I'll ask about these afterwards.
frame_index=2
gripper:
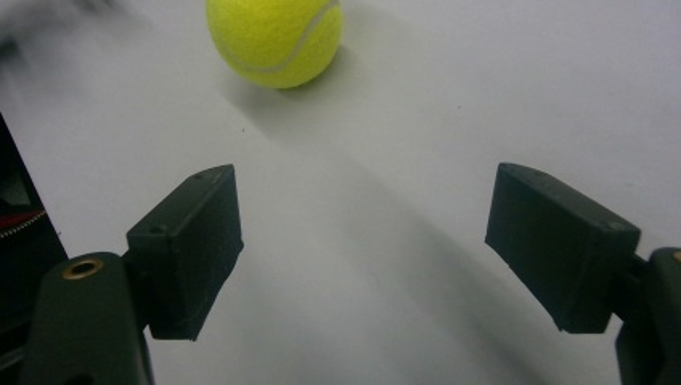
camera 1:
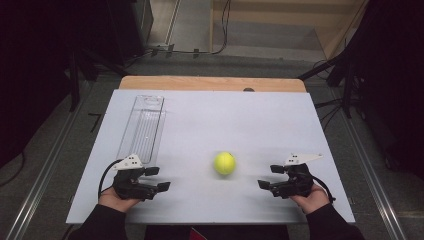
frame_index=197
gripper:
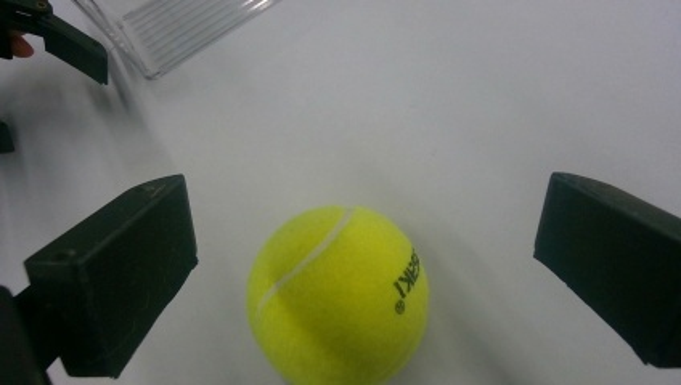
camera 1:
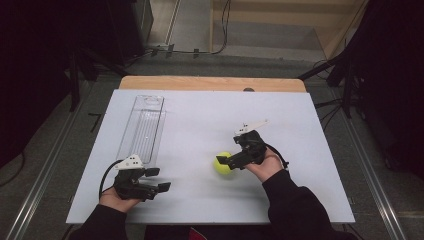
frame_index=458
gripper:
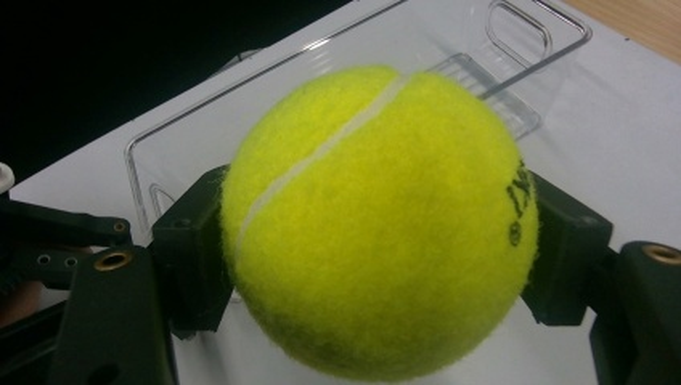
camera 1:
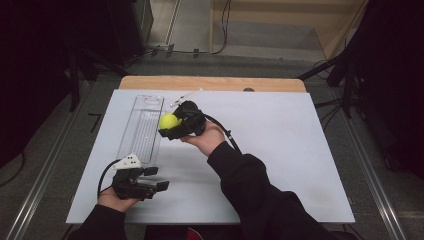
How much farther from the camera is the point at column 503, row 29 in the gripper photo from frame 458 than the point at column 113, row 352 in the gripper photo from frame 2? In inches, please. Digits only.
9.7

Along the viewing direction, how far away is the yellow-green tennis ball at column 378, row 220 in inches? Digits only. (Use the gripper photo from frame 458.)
2.3

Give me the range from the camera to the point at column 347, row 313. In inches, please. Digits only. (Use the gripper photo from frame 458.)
2.4

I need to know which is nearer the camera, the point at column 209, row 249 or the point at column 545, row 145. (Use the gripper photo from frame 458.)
point at column 209, row 249

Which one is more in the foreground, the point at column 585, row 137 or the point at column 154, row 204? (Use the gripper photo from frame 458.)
point at column 154, row 204

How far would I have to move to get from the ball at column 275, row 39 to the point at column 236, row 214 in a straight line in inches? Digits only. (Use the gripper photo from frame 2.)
3.4

